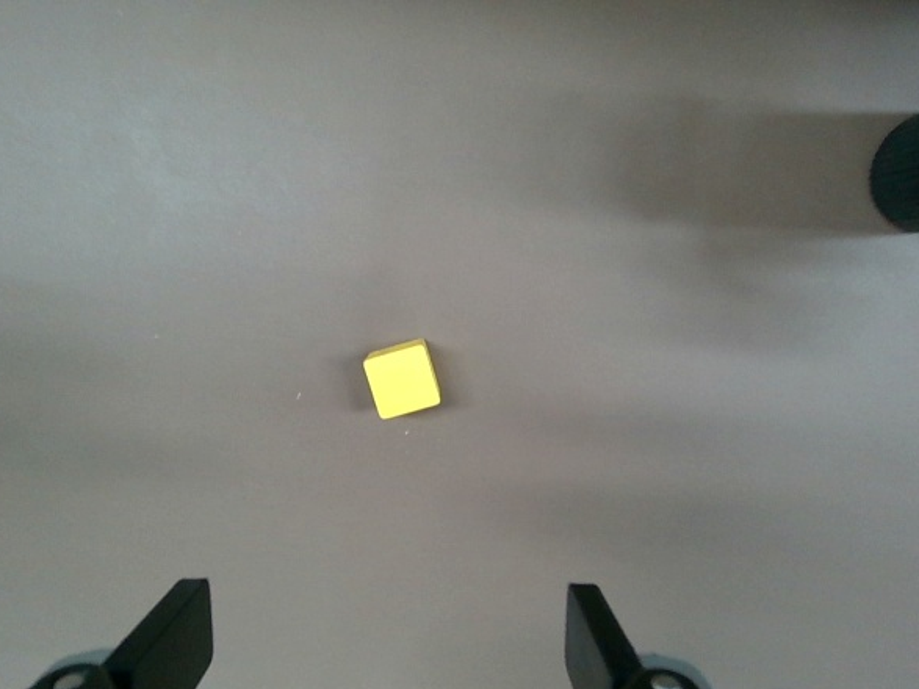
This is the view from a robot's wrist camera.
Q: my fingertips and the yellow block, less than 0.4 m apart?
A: Yes.
